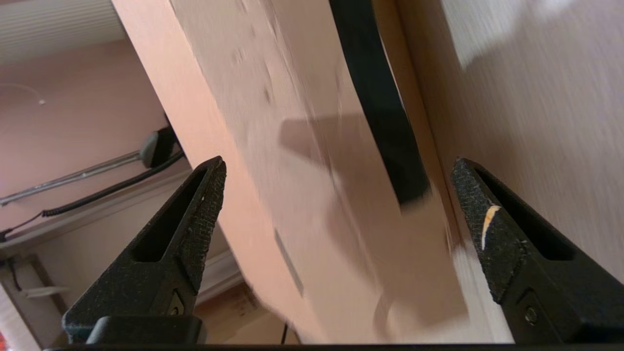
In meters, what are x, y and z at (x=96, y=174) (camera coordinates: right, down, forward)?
(-0.890, -0.007, 1.270)

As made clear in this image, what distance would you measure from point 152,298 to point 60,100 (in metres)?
1.537

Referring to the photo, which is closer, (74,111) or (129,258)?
(129,258)

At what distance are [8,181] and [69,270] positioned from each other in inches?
15.91

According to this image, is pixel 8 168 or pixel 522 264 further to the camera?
pixel 8 168

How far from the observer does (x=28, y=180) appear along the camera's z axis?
119.6cm

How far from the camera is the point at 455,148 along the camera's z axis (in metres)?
0.233

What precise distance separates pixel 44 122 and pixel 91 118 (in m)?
0.161

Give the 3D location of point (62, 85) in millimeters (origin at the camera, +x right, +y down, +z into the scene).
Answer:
(-989, -358, 1216)

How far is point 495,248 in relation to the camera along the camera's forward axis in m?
0.091

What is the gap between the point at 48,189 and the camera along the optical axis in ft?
3.991

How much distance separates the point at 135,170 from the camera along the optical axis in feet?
4.315

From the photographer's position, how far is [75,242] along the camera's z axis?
4.043 feet

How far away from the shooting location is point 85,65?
123.1 cm

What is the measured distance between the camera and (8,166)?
3.860 feet

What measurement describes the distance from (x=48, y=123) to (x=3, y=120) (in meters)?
0.138

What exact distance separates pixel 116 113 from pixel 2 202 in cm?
51.8

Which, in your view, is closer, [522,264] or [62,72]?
[522,264]

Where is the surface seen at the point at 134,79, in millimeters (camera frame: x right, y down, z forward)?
(-746, -404, 1290)

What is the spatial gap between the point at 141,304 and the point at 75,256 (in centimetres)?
151.2

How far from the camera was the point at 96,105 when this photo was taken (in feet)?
4.125
